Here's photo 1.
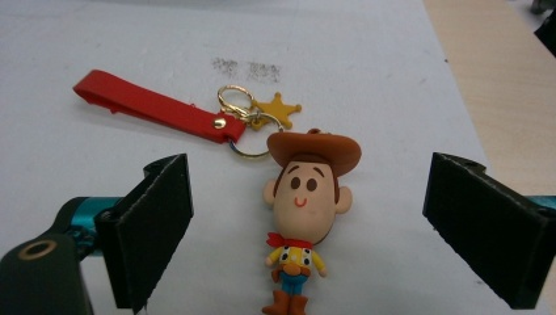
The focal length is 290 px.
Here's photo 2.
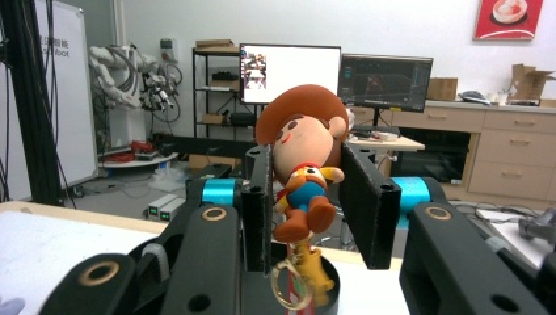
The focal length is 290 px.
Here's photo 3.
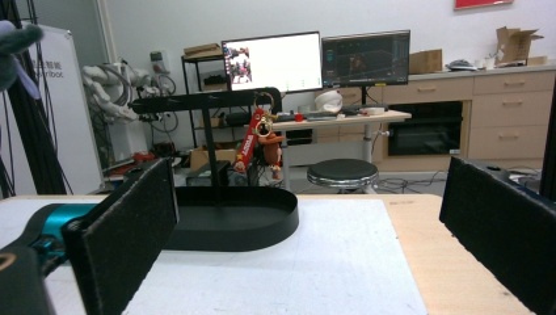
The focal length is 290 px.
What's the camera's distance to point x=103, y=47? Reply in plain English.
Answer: It's 3335 millimetres away.
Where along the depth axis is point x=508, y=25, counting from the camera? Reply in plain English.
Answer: It's roughly 2588 millimetres from the lens.
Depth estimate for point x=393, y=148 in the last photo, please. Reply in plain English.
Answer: Approximately 2579 millimetres.
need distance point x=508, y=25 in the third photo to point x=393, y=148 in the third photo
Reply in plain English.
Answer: roughly 1543 millimetres
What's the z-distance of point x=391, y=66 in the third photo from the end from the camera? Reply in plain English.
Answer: 206 millimetres or so.
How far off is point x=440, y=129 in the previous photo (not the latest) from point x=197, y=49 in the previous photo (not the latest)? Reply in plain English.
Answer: Around 2422 millimetres.
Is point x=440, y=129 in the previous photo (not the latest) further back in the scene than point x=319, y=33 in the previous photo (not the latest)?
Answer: Nope
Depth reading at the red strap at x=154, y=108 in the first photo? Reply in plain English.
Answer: I'd say 164 millimetres.
